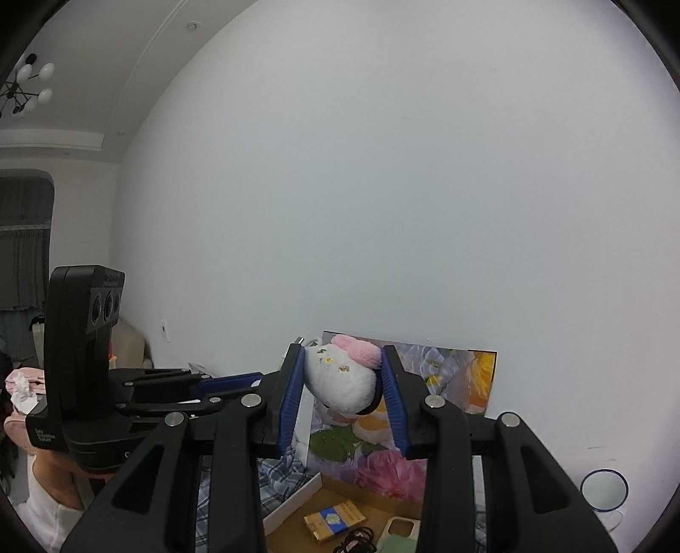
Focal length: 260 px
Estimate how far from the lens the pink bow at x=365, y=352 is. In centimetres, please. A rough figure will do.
10 centimetres
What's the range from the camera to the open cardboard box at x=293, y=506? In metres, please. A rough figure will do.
0.30 metres
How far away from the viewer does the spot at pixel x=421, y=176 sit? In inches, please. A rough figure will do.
15 inches
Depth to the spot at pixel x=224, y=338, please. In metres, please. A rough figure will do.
0.66 metres
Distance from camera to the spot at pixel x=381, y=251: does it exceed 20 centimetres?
yep
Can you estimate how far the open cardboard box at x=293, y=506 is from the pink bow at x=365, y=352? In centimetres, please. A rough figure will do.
39 centimetres
